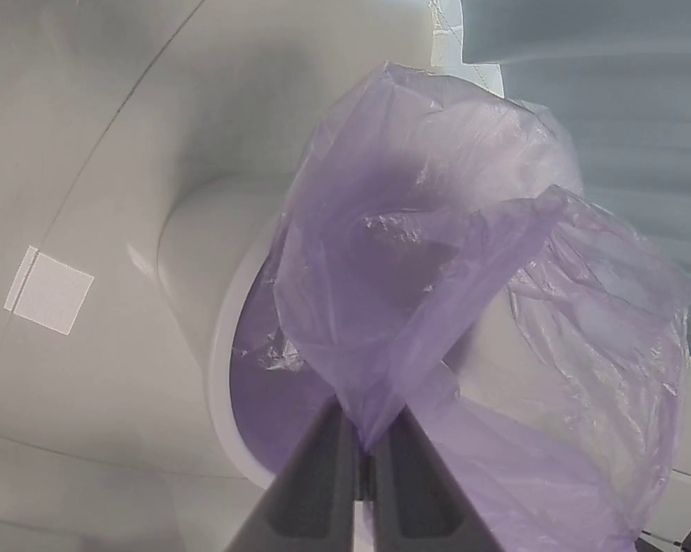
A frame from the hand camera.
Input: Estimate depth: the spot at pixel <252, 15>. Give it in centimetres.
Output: 32.8 centimetres.
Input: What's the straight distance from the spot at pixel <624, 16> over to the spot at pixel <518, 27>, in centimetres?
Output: 16.5 centimetres.
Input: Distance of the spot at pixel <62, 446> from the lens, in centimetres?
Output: 31.7 centimetres.
